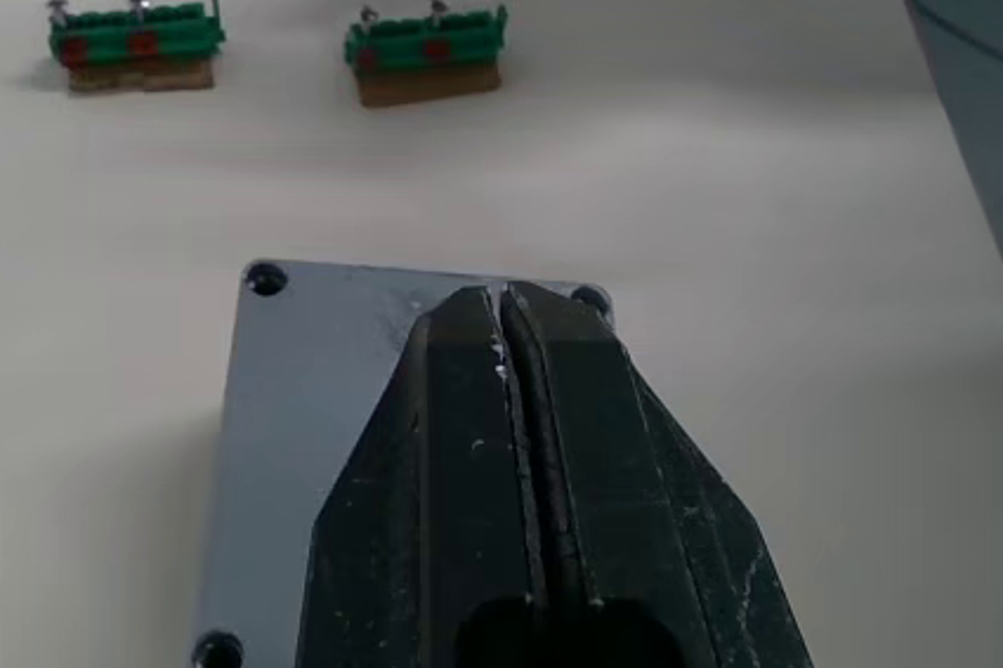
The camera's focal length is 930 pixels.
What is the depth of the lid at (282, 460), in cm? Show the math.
True size ≈ 7.1 cm
Opposite edges: (192, 643), (378, 267)
Size in the image = √((378 - 192)² + (643 - 267)²) = 419 px
Distance from the camera = focal length × true size / size in the image = 930 × 7.1 / 419 = 15.8 cm
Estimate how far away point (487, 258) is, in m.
0.243
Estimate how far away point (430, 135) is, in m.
0.267
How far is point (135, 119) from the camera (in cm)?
26.1
